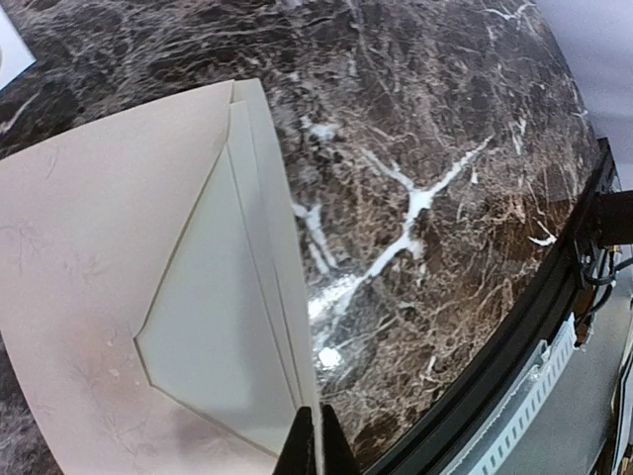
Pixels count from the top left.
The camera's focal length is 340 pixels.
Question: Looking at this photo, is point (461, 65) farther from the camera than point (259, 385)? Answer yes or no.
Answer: yes

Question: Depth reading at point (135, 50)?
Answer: 0.120 meters

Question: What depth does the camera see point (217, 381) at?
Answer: 0.125 meters

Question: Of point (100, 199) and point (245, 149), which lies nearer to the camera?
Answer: point (100, 199)

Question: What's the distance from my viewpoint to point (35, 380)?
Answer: 0.093 meters

